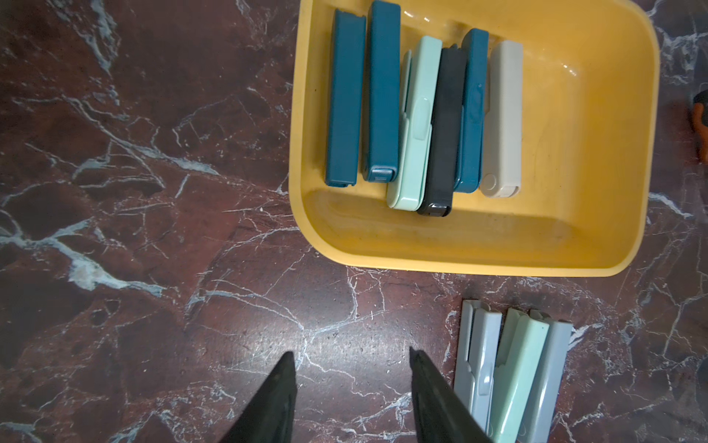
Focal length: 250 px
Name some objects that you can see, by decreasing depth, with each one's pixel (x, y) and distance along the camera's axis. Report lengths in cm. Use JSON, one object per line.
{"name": "yellow plastic bin", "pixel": [591, 69], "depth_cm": 29.1}
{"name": "dark blue stapler", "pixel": [475, 43], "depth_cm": 23.1}
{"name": "dark blue stapler", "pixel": [380, 143], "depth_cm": 21.5}
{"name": "dark blue stapler", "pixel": [349, 30], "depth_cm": 20.7}

